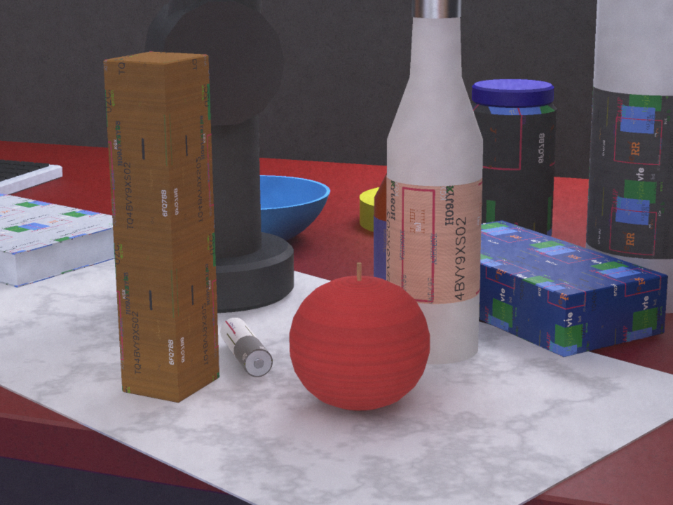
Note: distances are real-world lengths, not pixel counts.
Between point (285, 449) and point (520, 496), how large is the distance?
13.0 centimetres

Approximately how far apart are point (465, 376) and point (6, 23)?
3.156 ft

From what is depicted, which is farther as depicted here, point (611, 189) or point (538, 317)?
point (611, 189)

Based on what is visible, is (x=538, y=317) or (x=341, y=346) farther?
(x=538, y=317)

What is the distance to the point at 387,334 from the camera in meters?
0.684

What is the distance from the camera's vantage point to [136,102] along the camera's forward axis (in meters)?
0.694

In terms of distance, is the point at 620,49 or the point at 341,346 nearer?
the point at 341,346

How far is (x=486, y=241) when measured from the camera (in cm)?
91.9

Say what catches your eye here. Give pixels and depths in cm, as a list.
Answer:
- box [162,221]: 70.6 cm

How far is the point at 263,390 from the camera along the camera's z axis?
75.2cm

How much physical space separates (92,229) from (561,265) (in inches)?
15.35

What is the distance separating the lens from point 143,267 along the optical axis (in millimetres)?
720

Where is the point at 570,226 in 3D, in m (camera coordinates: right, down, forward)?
(0.211, -0.023, 1.131)

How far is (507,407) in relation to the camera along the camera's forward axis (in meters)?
0.723

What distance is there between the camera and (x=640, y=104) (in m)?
0.856

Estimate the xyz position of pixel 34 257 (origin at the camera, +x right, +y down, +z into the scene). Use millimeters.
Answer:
(-234, 4, 969)

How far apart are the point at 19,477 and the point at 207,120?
1.105m

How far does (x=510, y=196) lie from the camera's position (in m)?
1.043
